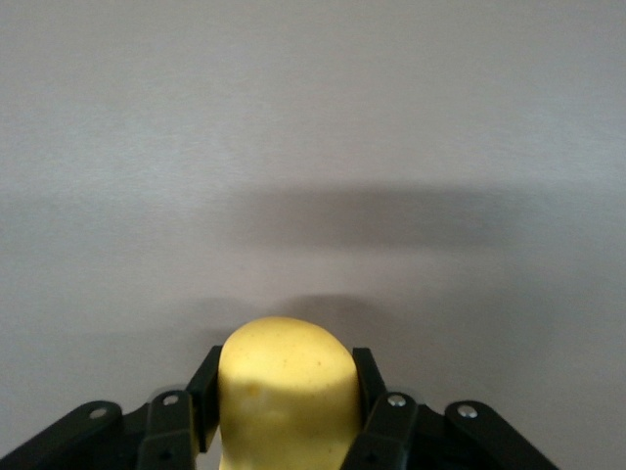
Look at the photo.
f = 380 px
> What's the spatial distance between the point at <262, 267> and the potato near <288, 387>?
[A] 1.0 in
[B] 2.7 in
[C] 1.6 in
[B]
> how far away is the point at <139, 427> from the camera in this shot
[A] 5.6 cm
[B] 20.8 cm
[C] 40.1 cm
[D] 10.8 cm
[D]
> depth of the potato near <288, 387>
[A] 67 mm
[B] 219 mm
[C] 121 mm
[C]
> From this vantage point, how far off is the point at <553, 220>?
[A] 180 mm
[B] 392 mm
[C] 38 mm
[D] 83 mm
[A]
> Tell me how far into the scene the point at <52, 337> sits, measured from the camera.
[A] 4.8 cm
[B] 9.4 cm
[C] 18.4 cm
[C]
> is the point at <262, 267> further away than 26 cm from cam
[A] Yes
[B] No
[B]
